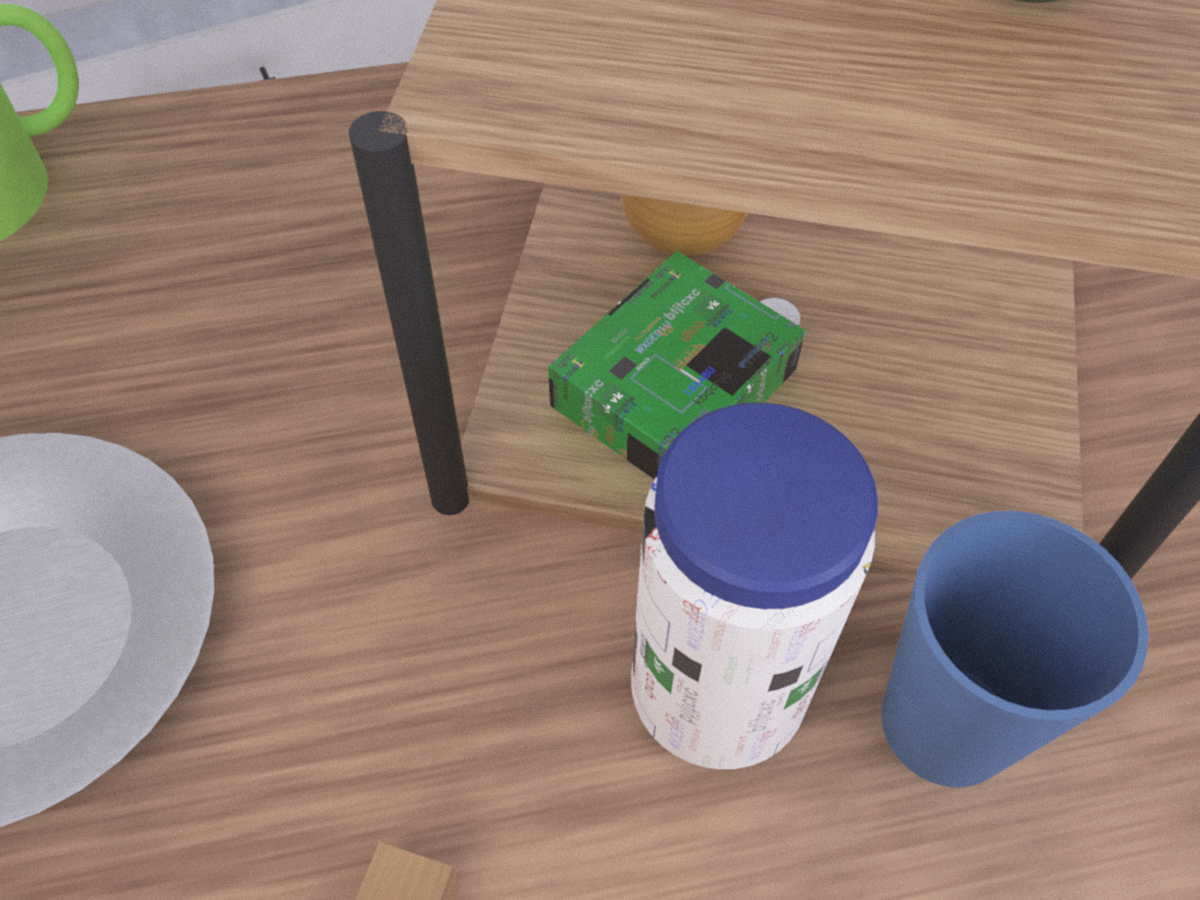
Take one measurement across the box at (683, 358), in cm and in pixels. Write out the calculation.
Actual size: about 9.3 cm
Opposite edges: (596, 438), (752, 297)
Apparent size = sqrt((752 - 596)^2 + (438 - 297)^2) = 210 px
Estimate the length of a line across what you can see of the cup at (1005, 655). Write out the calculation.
Actual size: about 7.0 cm
Opposite edges: (935, 539), (1055, 737)
Apparent size = sqrt((1055 - 935)^2 + (737 - 539)^2) = 232 px
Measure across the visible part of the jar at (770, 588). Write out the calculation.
Actual size: about 6.5 cm
Opposite edges: (639, 574), (855, 598)
Apparent size = sqrt((855 - 639)^2 + (598 - 574)^2) = 217 px
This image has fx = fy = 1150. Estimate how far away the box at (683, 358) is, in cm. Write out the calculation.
Depth = focal length * actual size / apparent size = 1150 * 9.3 / 210 = 50.9 cm
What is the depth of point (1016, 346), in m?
0.532
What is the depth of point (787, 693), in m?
0.371
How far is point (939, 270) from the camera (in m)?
0.558
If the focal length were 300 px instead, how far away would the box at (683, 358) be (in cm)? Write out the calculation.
Depth = focal length * actual size / apparent size = 300 * 9.3 / 210 = 13.3 cm
